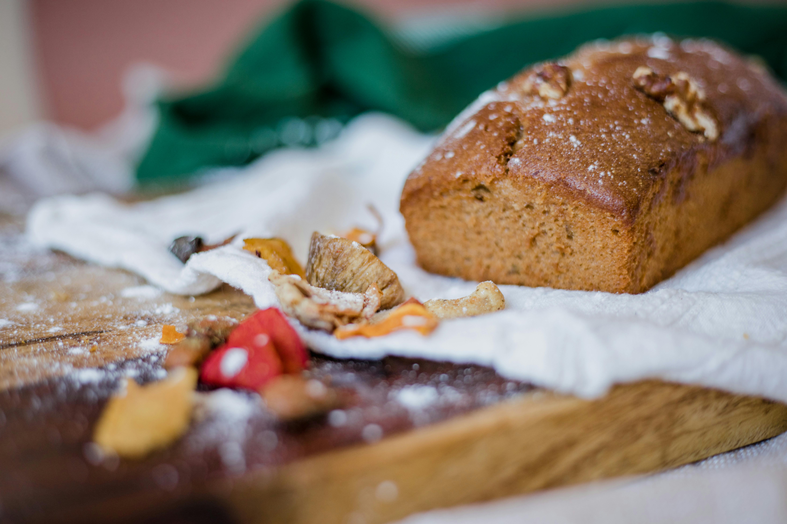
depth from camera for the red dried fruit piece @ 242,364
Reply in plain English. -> The distance from the camera to the red dried fruit piece @ 242,364 comes out to 247mm.
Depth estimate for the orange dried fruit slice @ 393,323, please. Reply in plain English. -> The camera depth at the orange dried fruit slice @ 393,323 is 266mm.
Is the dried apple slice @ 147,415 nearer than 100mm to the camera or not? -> nope
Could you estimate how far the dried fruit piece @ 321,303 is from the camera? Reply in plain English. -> The distance from the camera to the dried fruit piece @ 321,303 comes out to 276mm.
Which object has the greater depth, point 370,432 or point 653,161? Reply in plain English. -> As for point 370,432 and point 653,161, the farther away is point 653,161.
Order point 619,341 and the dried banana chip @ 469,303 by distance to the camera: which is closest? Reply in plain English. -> Of point 619,341 and the dried banana chip @ 469,303, nearest the camera position is point 619,341.
